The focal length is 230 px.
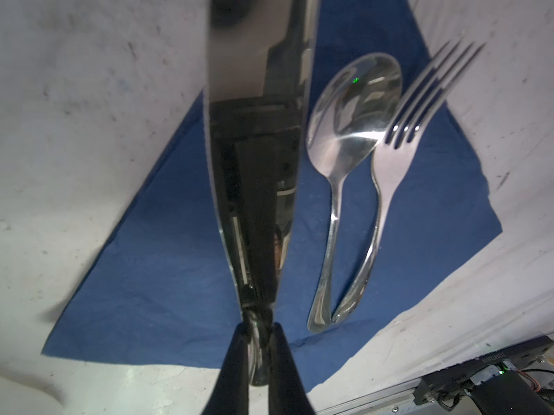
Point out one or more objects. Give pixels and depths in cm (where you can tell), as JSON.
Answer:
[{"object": "knife", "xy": [253, 143]}, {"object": "paper napkin", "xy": [167, 280], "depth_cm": 11.3}, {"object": "bare marble table", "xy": [23, 125], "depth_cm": 6.8}]

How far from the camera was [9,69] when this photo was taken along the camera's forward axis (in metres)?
0.06

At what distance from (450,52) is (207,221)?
0.12m

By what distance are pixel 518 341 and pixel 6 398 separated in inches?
20.19

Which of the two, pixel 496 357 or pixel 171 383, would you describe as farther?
pixel 496 357

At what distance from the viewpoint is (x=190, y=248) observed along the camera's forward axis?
10.7cm

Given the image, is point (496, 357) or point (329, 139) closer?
point (329, 139)

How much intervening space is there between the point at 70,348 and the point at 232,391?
103 millimetres

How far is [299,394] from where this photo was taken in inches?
2.47

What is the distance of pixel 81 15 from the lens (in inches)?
2.37

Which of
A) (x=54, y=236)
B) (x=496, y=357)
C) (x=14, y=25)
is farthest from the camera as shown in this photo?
(x=496, y=357)

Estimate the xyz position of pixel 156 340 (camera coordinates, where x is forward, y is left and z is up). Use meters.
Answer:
(0.132, 0.070, -0.072)

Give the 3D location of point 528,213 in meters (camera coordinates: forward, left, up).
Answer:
(0.176, -0.174, -0.004)

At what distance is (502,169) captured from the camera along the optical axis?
0.470 feet

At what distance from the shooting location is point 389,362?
10.13 inches

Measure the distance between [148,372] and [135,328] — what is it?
2.18 inches

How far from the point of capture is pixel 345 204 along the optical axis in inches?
4.71

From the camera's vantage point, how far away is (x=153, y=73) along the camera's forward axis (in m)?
0.07
